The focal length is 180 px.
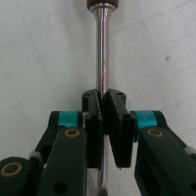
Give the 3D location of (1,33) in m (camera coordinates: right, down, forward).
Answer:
(-0.062, -0.041, 0.109)

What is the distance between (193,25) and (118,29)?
48 mm

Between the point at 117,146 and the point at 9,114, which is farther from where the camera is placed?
the point at 9,114

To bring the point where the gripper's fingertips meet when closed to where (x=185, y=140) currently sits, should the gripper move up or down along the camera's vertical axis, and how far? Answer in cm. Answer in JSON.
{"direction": "down", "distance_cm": 2.1}

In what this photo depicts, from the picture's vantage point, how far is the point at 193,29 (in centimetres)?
11.8

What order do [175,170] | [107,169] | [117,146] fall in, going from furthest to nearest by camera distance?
1. [107,169]
2. [117,146]
3. [175,170]

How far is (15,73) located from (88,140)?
69mm

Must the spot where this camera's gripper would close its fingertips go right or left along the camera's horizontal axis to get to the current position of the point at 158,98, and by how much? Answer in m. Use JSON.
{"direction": "right", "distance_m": 0.039}

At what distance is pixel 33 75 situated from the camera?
11.1cm

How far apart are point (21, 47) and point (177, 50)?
0.328ft

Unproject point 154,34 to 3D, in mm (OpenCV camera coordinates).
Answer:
(36, -40, 116)

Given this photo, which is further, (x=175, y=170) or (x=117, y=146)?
(x=117, y=146)

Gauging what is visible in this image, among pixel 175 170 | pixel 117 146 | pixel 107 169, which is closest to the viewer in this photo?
pixel 175 170

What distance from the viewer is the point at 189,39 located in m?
0.118

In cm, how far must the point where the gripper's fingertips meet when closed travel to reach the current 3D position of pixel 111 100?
3.0

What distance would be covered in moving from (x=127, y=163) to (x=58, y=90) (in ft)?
0.201

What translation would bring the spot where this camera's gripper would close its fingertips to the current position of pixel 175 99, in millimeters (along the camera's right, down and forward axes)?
(49, -6, 5)

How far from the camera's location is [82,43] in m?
0.113

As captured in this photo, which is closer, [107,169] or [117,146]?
[117,146]

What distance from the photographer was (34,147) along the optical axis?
0.112m

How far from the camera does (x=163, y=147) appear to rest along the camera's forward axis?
2.43 inches

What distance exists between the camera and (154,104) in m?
0.117

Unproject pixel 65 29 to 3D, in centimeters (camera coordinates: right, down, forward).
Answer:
(-2.1, -4.4, 11.2)

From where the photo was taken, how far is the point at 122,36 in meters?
0.115

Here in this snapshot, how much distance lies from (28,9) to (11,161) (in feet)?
0.315

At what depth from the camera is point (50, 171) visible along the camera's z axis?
1.96 inches

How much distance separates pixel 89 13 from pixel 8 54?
0.190 feet
